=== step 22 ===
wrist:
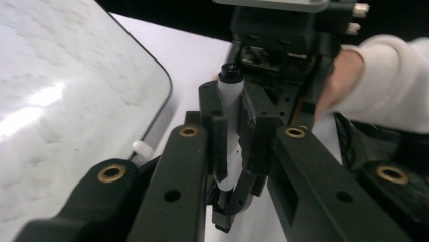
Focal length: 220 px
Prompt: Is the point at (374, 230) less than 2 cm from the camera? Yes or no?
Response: no

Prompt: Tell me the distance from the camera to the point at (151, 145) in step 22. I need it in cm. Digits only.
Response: 26.0

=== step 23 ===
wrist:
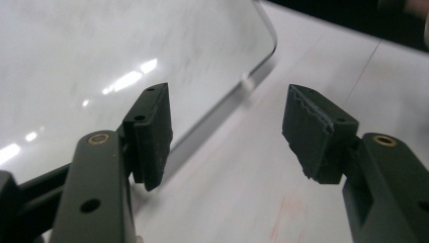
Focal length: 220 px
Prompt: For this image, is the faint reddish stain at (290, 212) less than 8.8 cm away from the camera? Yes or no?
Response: no

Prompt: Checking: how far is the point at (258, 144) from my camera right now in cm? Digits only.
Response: 26.1

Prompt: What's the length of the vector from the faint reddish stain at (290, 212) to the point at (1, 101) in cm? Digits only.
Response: 25.0

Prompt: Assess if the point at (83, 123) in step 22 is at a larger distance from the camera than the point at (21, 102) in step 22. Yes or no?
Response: yes

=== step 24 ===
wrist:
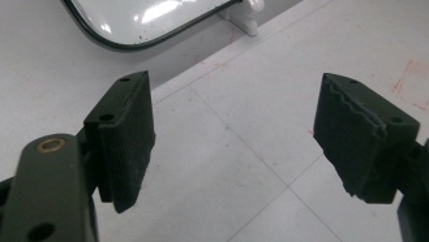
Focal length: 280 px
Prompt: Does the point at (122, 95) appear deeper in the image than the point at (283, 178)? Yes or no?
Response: no

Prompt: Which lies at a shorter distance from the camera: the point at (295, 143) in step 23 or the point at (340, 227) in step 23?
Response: point at (295, 143) in step 23

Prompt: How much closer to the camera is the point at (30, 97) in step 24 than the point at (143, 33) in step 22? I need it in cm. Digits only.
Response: 25.5

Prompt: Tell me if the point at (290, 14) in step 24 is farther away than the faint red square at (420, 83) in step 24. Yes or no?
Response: yes

